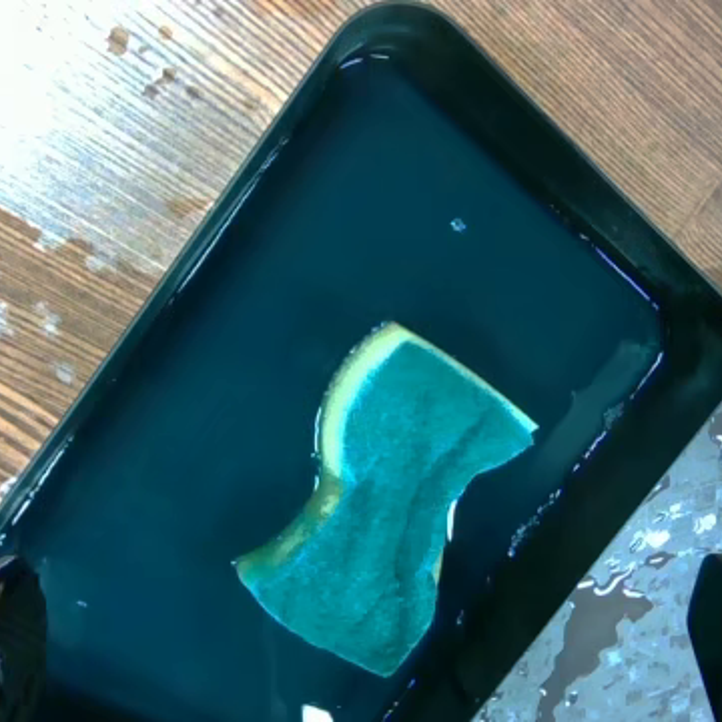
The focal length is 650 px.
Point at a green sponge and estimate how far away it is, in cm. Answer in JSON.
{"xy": [418, 428], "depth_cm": 22.3}
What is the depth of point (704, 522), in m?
0.301
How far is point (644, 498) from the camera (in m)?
0.240
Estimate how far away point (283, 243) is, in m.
0.226
